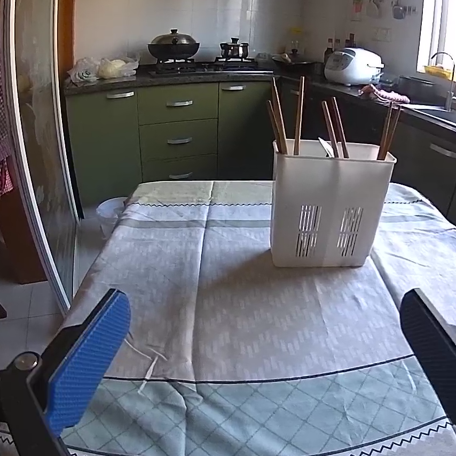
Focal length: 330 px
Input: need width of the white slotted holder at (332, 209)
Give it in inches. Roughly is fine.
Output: 5 in
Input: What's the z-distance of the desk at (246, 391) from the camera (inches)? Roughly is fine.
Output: 10 in
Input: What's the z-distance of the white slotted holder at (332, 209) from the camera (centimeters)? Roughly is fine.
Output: 39 cm
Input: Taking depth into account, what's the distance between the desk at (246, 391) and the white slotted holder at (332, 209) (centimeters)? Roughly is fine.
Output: 23 cm
